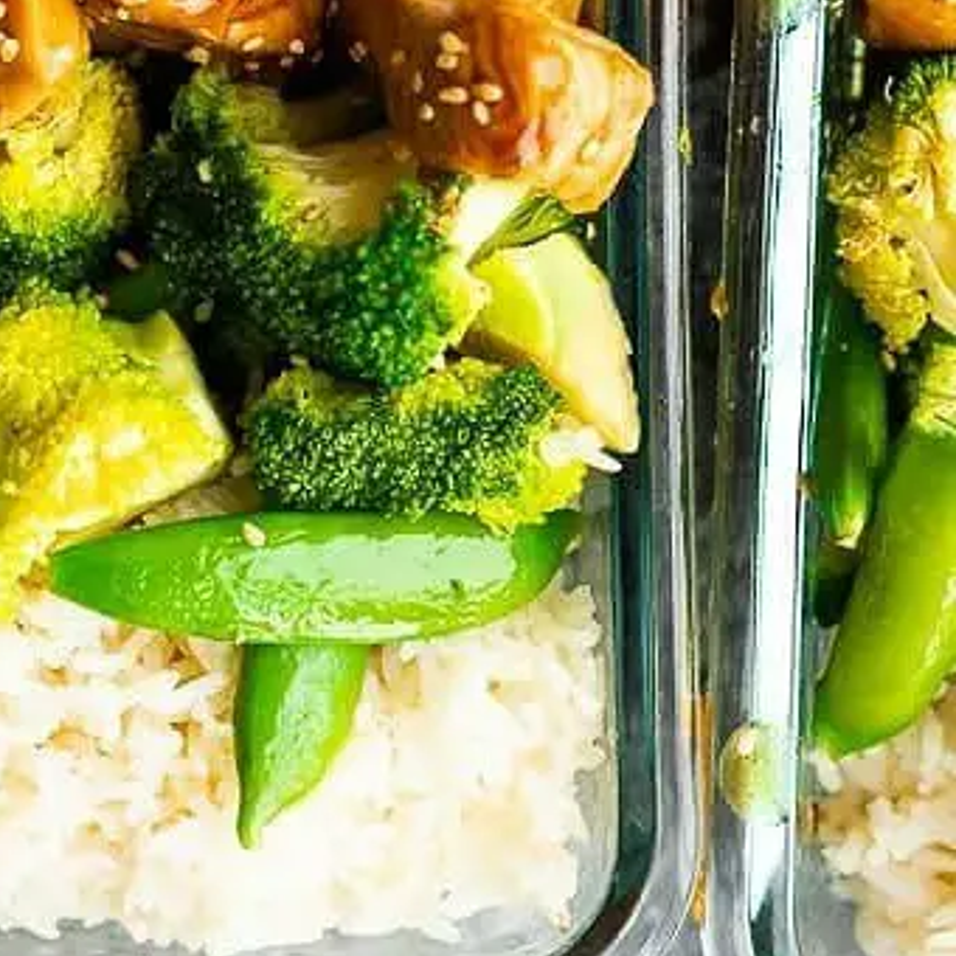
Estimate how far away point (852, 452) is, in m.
0.399
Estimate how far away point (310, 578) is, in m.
0.383
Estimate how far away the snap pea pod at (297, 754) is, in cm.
38.8
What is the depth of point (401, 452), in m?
0.378
